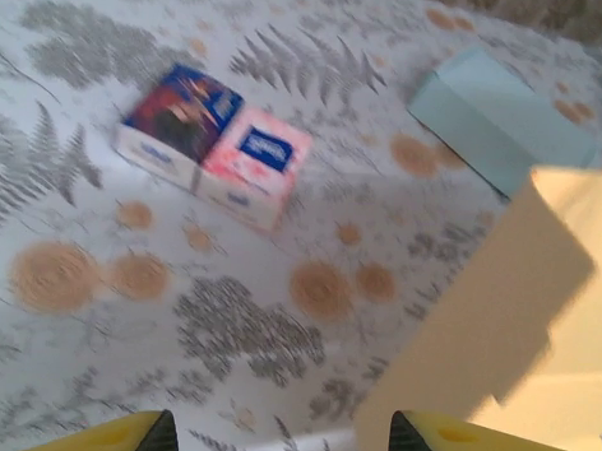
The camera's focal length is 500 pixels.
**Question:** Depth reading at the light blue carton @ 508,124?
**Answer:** Around 425 mm.

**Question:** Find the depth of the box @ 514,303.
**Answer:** The camera is 124 mm from the box @ 514,303.

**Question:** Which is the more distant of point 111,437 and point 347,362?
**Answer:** Farther: point 347,362

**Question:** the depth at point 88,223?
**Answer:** About 262 mm.

